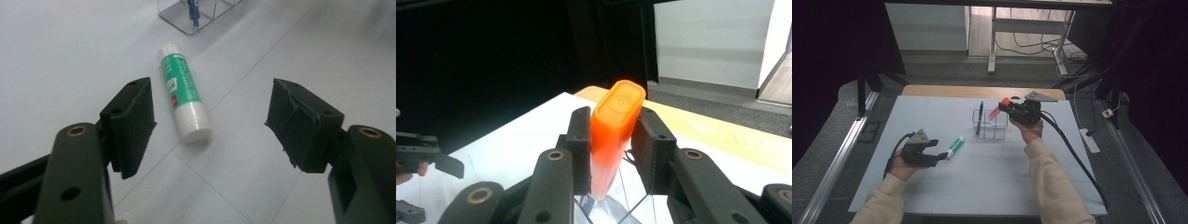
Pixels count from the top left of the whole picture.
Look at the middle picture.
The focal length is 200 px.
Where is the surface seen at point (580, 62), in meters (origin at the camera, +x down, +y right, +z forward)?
(-0.320, -0.085, 1.312)

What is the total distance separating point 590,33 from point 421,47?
2.902 feet

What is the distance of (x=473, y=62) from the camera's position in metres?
0.868

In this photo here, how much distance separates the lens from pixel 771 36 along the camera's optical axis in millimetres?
1229

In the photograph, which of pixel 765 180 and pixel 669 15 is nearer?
pixel 765 180

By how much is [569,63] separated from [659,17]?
85.0 centimetres

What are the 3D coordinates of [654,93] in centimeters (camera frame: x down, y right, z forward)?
(-15.5, 52.8, 176.9)

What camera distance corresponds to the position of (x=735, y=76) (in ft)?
4.549

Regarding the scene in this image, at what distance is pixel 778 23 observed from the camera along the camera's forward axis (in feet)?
4.178

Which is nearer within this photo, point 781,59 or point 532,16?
point 532,16

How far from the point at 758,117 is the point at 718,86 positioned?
0.350 meters

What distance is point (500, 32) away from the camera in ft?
3.045

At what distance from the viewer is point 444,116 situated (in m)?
0.817

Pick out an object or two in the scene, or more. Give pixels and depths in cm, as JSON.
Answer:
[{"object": "orange highlighter", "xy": [615, 130], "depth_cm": 8.6}]

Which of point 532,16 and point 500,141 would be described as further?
point 532,16

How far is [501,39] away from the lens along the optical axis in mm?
938

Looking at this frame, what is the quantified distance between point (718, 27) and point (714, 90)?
1.490 ft

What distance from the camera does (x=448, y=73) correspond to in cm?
80.7
